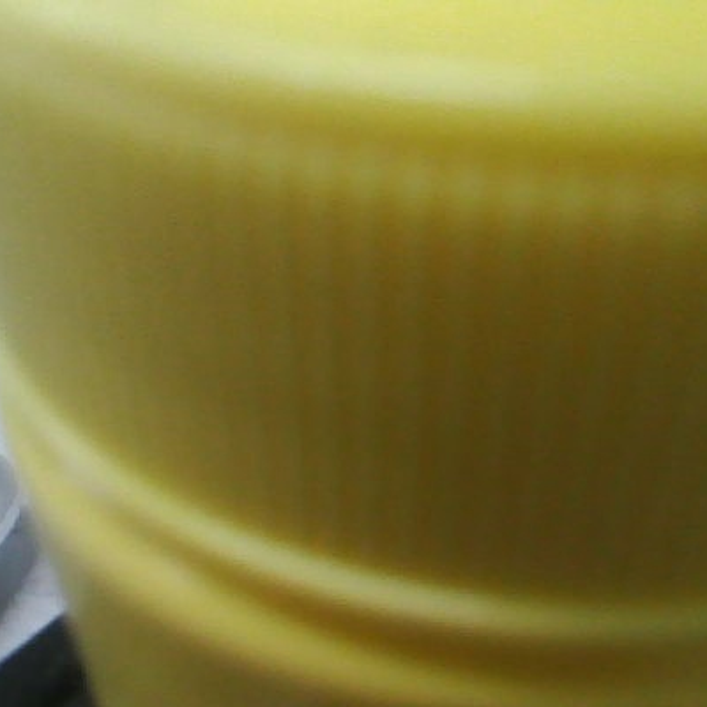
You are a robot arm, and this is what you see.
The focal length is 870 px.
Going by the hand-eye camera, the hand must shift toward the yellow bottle up.
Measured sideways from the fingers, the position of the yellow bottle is 0.004 metres to the right.
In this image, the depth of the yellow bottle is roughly 0.069 metres.
